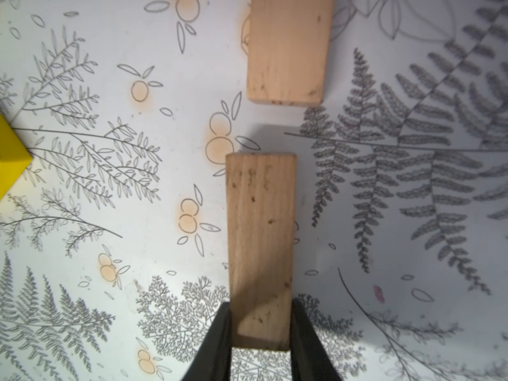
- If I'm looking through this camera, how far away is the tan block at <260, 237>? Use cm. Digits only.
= 7.9
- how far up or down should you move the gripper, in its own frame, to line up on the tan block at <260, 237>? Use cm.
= up by 3.9
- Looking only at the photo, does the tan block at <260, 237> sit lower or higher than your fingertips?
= higher
